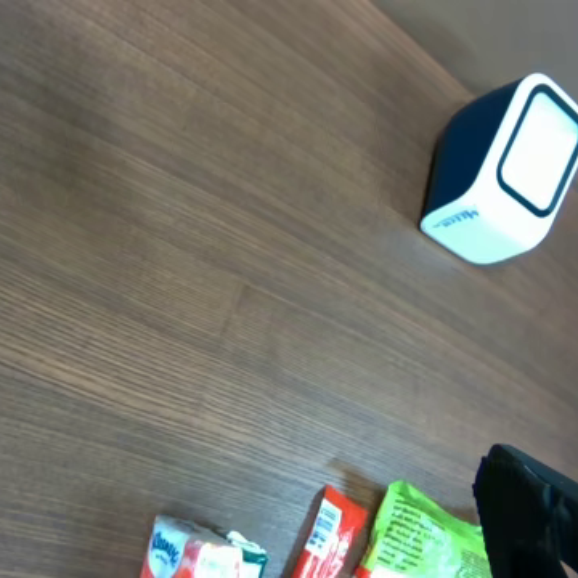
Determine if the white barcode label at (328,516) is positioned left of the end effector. No
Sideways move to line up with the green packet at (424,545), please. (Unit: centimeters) Right 13.5 centimeters
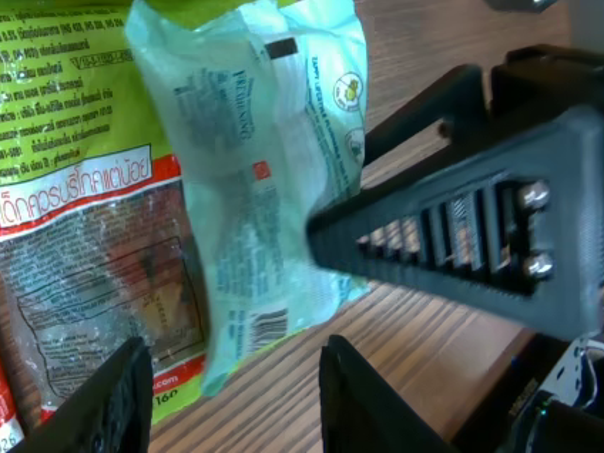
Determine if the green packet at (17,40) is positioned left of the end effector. Yes
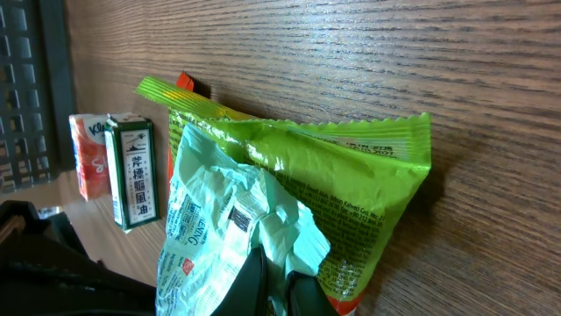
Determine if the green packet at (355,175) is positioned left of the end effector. No
